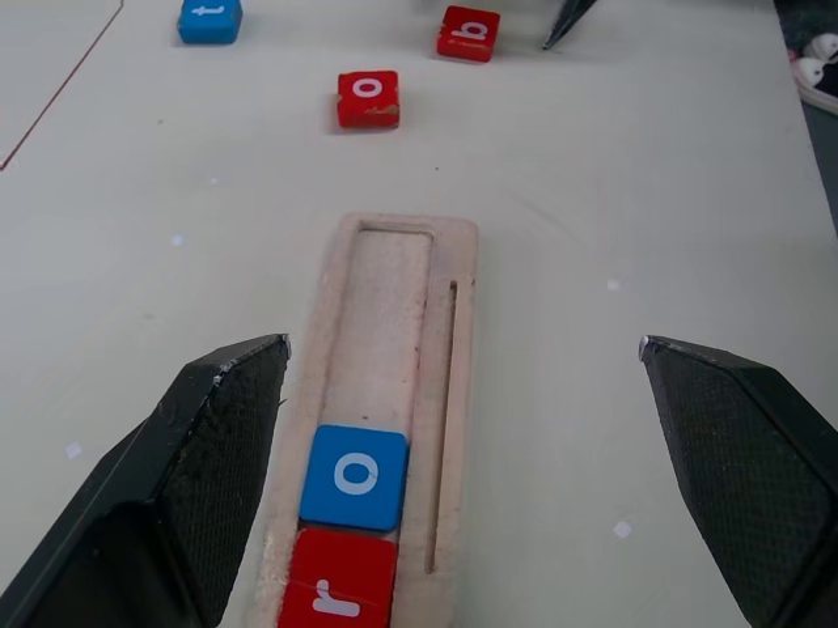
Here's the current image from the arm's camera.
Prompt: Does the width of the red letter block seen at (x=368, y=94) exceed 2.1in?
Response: No.

